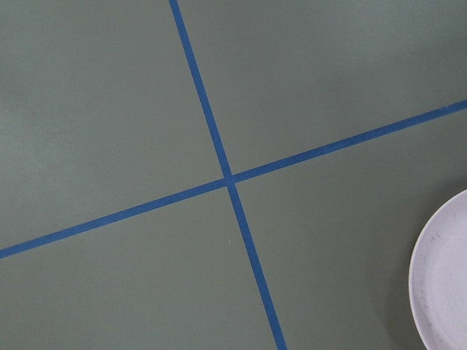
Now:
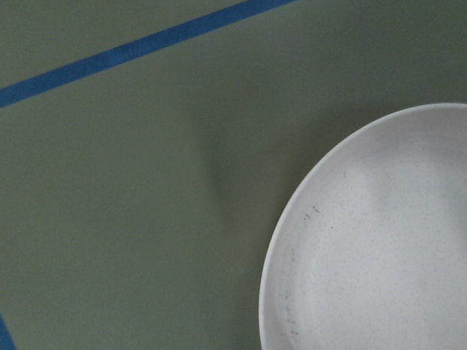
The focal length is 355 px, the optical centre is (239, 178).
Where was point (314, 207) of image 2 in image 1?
[437, 234]
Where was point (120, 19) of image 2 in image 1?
[331, 132]
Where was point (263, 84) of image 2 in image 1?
[405, 165]
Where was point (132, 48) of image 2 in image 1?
[336, 146]
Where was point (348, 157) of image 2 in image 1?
[457, 206]
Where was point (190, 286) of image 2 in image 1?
[363, 273]
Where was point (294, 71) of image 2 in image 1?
[423, 159]
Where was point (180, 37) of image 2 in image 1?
[361, 141]
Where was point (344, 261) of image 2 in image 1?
[455, 267]
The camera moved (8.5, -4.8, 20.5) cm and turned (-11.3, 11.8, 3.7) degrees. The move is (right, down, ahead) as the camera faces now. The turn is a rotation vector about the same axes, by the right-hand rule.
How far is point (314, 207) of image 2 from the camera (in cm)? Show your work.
Same point in image 1: (437, 234)
Lens distortion: small
Without the rotation = (437, 234) rotated by (11.3, -11.8, -3.7) degrees = (349, 152)
Parallax in y = 152 − 207 = -55 px
Pixels from centre = 152 − 178 = -26 px
Depth = (focal length × move down − pixels from centre × move ahead) ÷ parallax = (355 × (-4.8) − (-26) × 20.5) ÷ (-55) = (-1704 − (-533)) ÷ (-55) = -1171 ÷ (-55) = 21.3 cm
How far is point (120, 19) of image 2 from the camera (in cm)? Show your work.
Same point in image 1: (331, 132)
Lens distortion: small
Without the rotation = (331, 132) rotated by (11.3, -11.8, -3.7) degrees = (253, 57)
Parallax in x = 253 − 120 = 133 px
Pixels from centre = 253 − 239 = 14 px
Depth = (focal length × move right − pixels from centre × move ahead) ÷ parallax = (355 × 8.5 − 14 × 20.5) ÷ 133 = (3017.5 − 287) ÷ 133 = 2730.5 ÷ 133 = 20.5 cm
